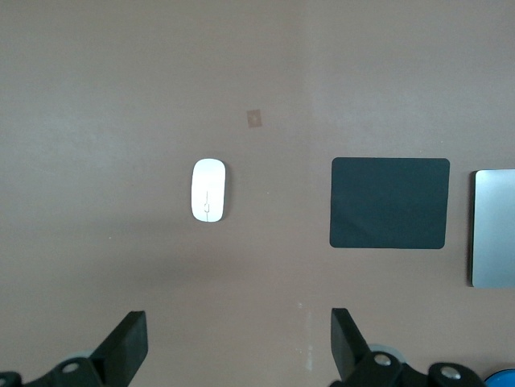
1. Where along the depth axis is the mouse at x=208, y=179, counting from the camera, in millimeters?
551 mm from the camera.
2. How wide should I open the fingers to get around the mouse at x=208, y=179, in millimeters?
Best guess: 57 mm.
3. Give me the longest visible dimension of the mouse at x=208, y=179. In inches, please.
Somewhere around 4.4 in.
